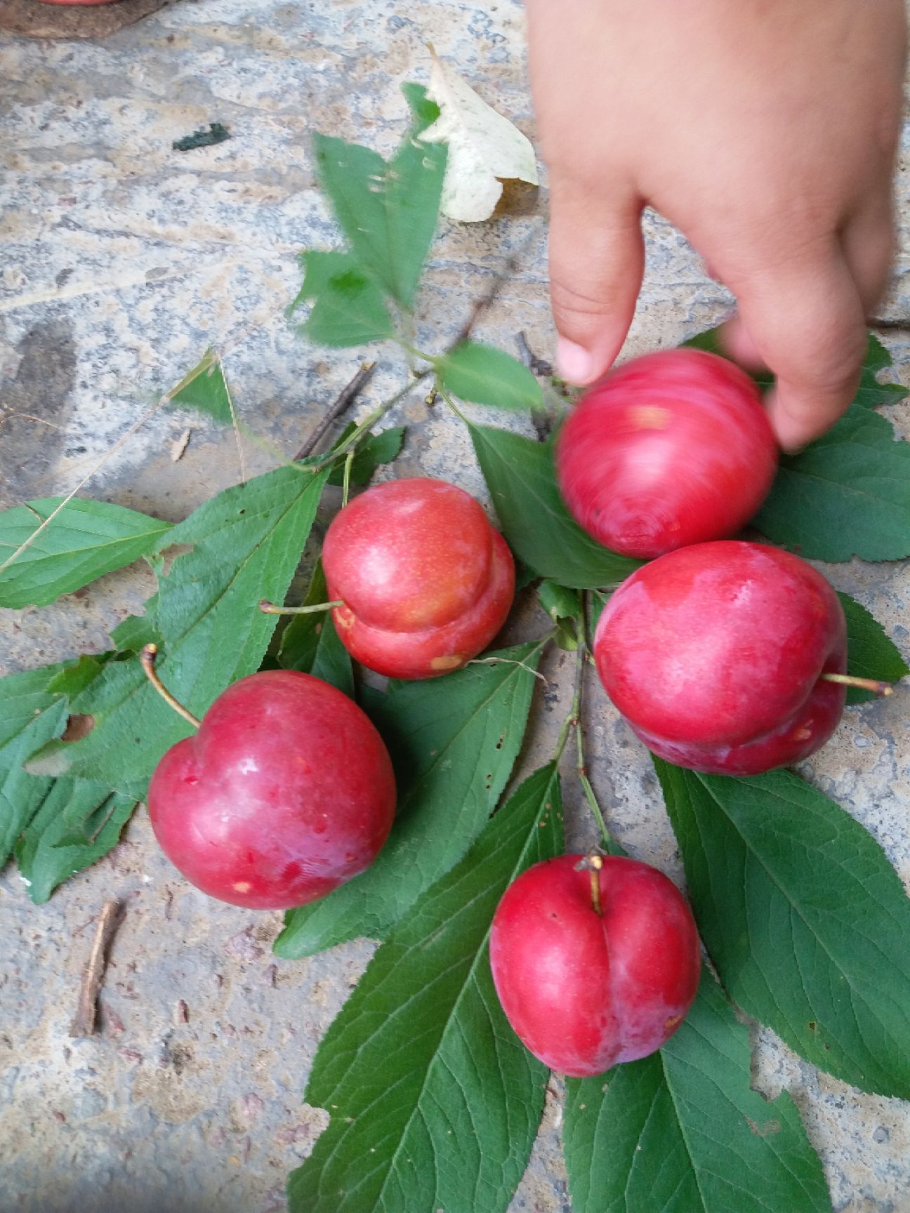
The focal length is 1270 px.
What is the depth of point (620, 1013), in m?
0.177
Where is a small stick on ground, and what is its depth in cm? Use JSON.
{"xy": [95, 971], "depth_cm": 21.2}
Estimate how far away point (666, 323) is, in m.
0.231
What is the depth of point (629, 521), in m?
0.186
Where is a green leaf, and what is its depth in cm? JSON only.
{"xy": [196, 627], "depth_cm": 20.0}
